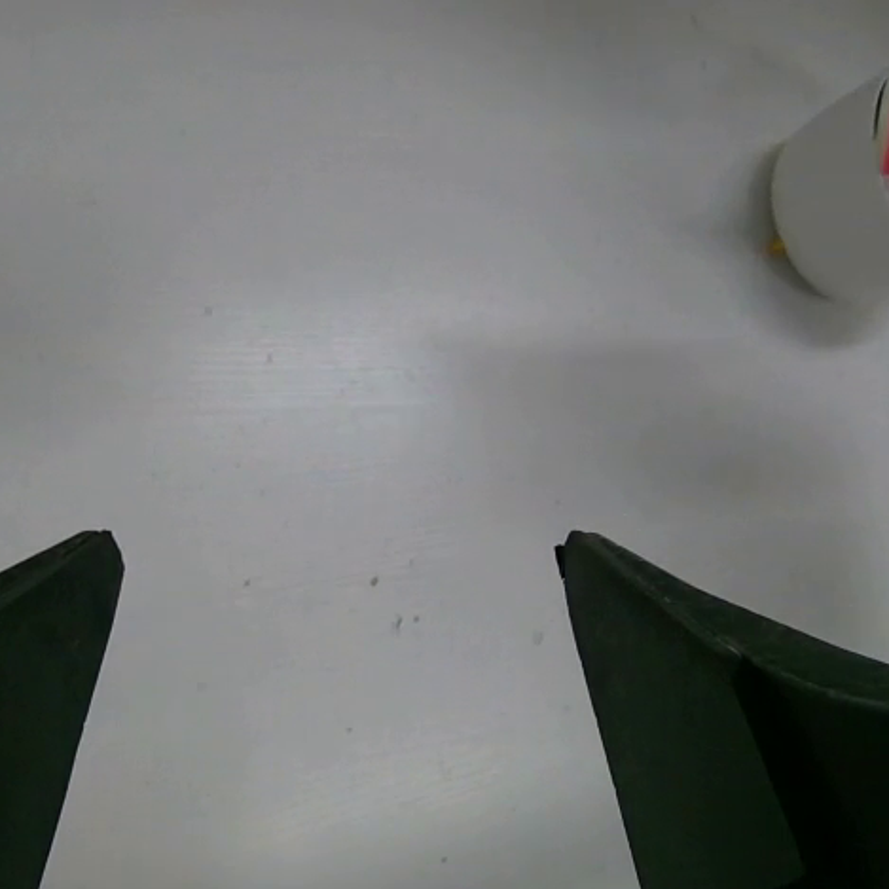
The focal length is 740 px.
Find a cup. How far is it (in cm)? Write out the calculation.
Pixel: (853, 190)
Opposite edges: (870, 80), (870, 306)
Apparent size = 306 - 80 = 226 px
Physical size ≈ 14.7 cm
Distance from the camera = focal length · physical size / apparent size = 740 · 14.7 / 226 = 48.1 cm
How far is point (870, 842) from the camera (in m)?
0.06
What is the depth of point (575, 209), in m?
0.49
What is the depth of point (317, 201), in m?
0.43
